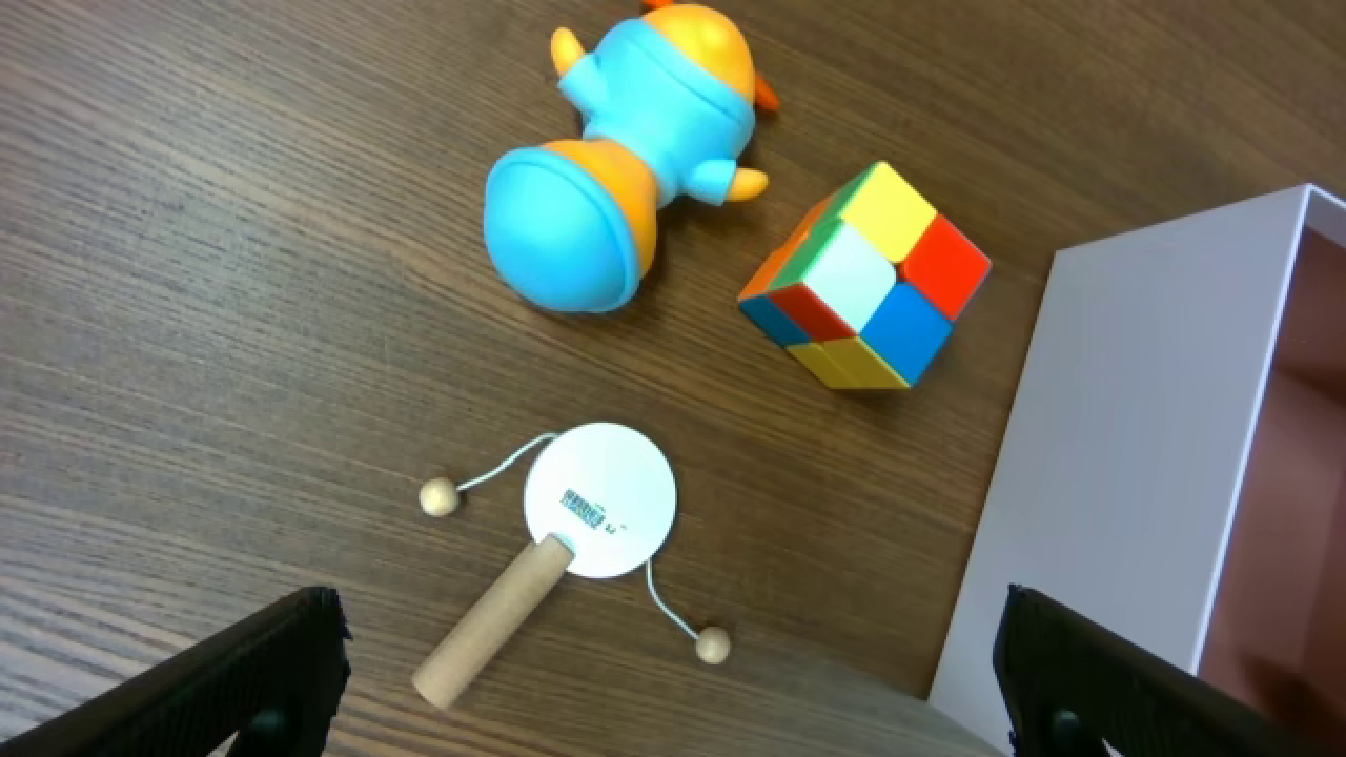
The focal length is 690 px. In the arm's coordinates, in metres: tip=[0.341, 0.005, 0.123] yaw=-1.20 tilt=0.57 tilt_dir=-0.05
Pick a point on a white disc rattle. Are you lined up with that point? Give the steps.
White disc rattle: at (600, 490)
Spot straight below the gripper: (569, 509)
Error right in the picture ~ 0.011 m
Error up in the picture ~ 0.005 m
Picture right, in the arm's axes = (cos(yaw), sin(yaw)) = (cos(-1.20), sin(-1.20)) = (0.362, -0.932)
Picture up, in the arm's axes = (-sin(yaw), cos(yaw)) = (0.932, 0.362)
Move = error right * picture right + error up * picture up = 0.011 * (0.362, -0.932) + 0.005 * (0.932, 0.362) = (0.009, -0.008) m
New position = tip + move = (0.341, 0.005) + (0.009, -0.008) = (0.350, -0.003) m
Distance to move = sqrt(0.009**2 + (-0.008)**2) = 0.012 m
Lined up (within 0.02 m)? 0.012 < 0.02, so yes
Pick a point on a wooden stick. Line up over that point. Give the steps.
Wooden stick: at (535, 570)
Spot straight below the gripper: (569, 509)
Error right in the picture ~ -0.010 m
Error up in the picture ~ -0.018 m
Picture right, in the arm's axes = (cos(yaw), sin(yaw)) = (cos(-1.20), sin(-1.20)) = (0.362, -0.932)
Picture up, in the arm's axes = (-sin(yaw), cos(yaw)) = (0.932, 0.362)
Move = error right * picture right + error up * picture up = -0.010 * (0.362, -0.932) + (-0.018) * (0.932, 0.362) = (-0.020, 0.003) m
New position = tip + move = (0.341, 0.005) + (-0.020, 0.003) = (0.321, 0.008) m
Distance to move = sqrt((-0.020)**2 + 0.003**2) = 0.02022 m
Lined up to begin with (within 0.02 m)? 0.02022 >= 0.02, so no
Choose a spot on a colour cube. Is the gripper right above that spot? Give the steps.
Colour cube: at (857, 295)
Spot straight below the gripper: (569, 509)
Error right in the picture ~ 0.079 m
Error up in the picture ~ 0.066 m
Picture right, in the arm's axes = (cos(yaw), sin(yaw)) = (cos(-1.20), sin(-1.20)) = (0.362, -0.932)
Picture up, in the arm's axes = (-sin(yaw), cos(yaw)) = (0.932, 0.362)
Move = error right * picture right + error up * picture up = 0.079 * (0.362, -0.932) + 0.066 * (0.932, 0.362) = (0.090, -0.050) m
New position = tip + move = (0.341, 0.005) + (0.090, -0.050) = (0.431, -0.045) m
Distance to move = sqrt(0.090**2 + (-0.050)**2) = 0.103 m
Lined up (within 0.02 m)? 0.103 >= 0.02, so no
